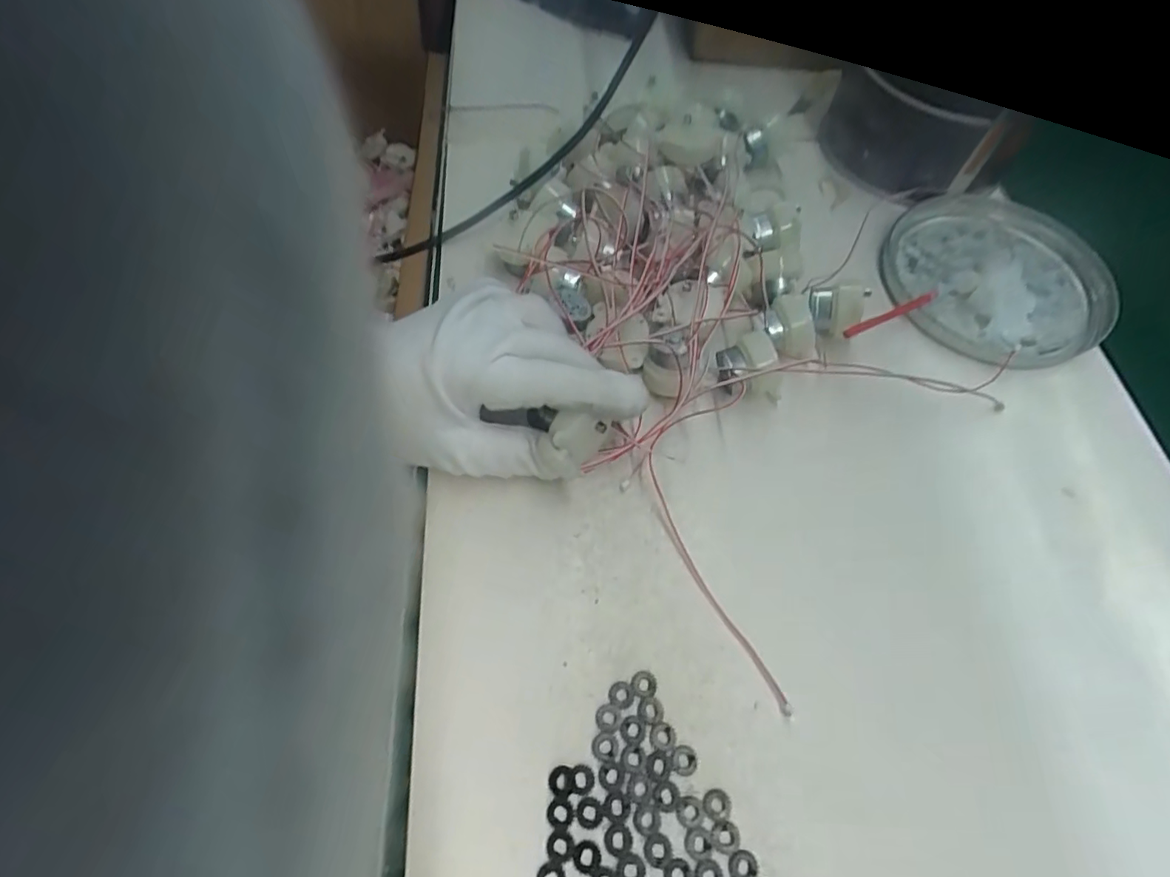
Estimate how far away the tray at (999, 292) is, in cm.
36.2
